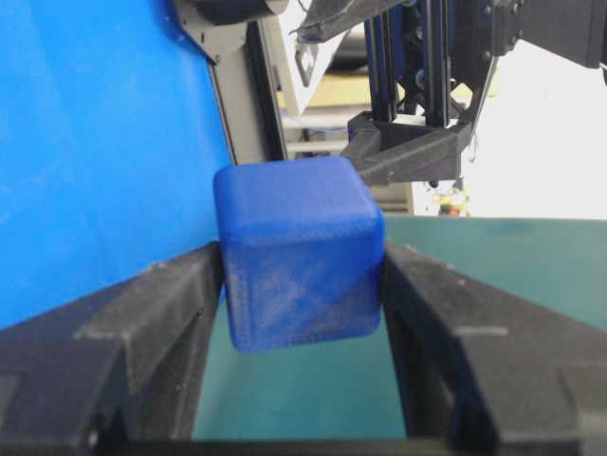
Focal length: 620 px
> Given 140 cm, is the spot at pixel (403, 428) nearer the camera than that? (yes/no)
yes
> Distance between the spot at pixel (89, 254) and the spot at pixel (322, 380) please
(in cm)
27.5 cm
> What is the direct line distance between the spot at pixel (439, 310) and the spot at pixel (403, 428) (cm)?
52.1 cm
> What's the depth of the spot at pixel (322, 380) in this frame (cm)?
64.7 cm
